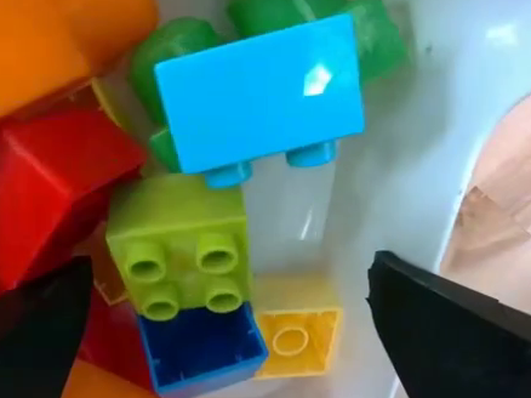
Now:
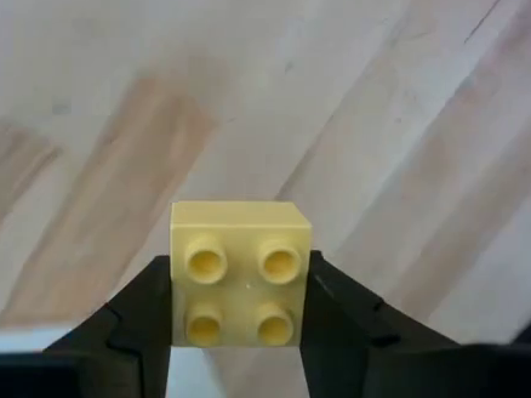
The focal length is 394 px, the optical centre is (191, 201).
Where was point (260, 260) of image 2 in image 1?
moved
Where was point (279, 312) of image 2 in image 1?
moved
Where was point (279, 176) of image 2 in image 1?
out of view
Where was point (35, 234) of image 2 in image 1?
out of view
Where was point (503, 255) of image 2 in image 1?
out of view
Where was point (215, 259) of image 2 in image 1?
moved
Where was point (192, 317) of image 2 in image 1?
moved
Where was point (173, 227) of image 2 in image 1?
moved
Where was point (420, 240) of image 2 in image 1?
out of view
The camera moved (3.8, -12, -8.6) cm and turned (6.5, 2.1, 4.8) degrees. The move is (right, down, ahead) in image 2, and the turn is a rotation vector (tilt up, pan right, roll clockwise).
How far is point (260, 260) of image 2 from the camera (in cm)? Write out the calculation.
Same point in image 1: it moved, so can't triangulate
Depth by eye ~ 8.7 cm
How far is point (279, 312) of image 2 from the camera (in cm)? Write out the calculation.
Same point in image 1: it moved, so can't triangulate
Depth by eye ~ 8.9 cm
